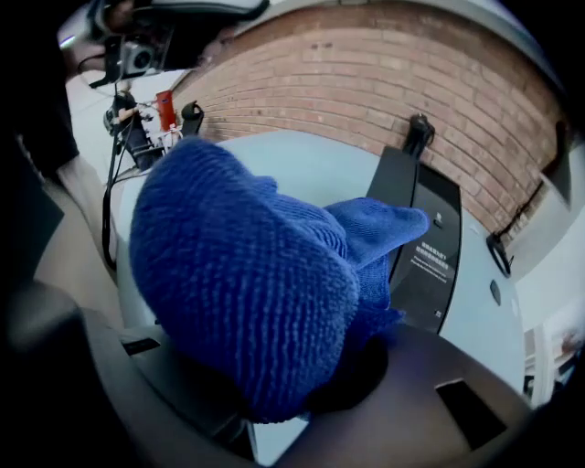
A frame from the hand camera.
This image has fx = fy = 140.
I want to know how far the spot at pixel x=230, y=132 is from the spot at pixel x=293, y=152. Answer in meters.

~1.072m.

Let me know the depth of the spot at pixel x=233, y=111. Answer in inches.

~34.0in.

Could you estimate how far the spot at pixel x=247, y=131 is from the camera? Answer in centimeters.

~92.2cm.

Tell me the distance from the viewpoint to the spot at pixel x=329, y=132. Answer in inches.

~22.9in.

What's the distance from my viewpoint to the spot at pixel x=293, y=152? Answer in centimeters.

~43.0cm.

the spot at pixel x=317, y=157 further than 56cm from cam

No.

